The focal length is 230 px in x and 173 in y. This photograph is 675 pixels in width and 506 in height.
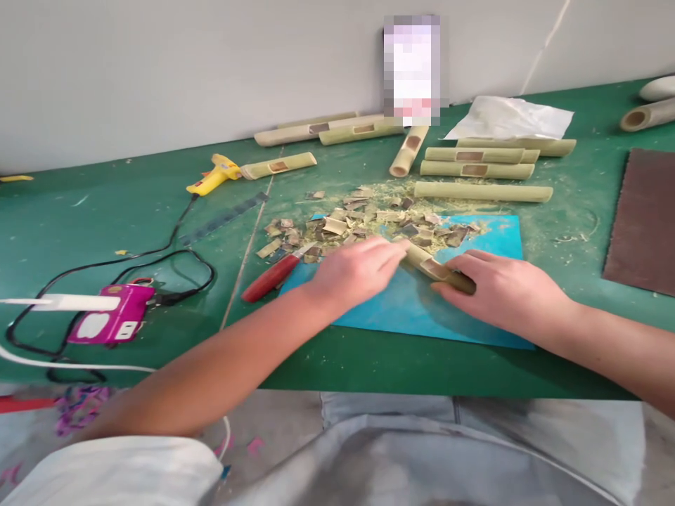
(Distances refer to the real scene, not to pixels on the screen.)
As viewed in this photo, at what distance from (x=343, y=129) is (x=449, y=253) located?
0.373 m

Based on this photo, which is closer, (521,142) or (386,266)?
(386,266)

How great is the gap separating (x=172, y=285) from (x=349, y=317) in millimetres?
297

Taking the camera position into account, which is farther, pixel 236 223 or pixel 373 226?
pixel 236 223

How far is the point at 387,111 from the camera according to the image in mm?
380

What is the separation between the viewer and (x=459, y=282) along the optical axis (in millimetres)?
223

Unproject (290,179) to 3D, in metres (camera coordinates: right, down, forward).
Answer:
(-0.082, -0.179, 0.447)

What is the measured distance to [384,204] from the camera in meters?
0.344

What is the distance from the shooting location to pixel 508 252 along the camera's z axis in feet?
0.797

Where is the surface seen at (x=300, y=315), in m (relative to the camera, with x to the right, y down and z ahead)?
(-0.035, 0.082, 0.241)

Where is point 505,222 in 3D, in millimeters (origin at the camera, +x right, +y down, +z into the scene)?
(218, -52, 262)

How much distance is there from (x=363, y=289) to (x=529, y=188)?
269 mm

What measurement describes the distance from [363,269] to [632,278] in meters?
0.288

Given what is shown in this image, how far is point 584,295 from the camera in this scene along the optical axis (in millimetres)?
199

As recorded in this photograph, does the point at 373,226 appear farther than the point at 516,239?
Yes

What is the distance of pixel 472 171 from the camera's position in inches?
12.48

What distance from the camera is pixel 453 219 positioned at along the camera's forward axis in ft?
0.954

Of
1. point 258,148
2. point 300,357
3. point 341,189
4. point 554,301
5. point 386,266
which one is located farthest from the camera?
point 258,148

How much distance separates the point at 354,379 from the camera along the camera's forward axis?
0.808 ft

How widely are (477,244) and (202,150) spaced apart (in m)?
0.659

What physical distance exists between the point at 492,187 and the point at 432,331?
0.832 feet

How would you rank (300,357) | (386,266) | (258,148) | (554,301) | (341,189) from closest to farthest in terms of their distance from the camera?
(554,301), (386,266), (300,357), (341,189), (258,148)

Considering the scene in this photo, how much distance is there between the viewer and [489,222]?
0.271 meters
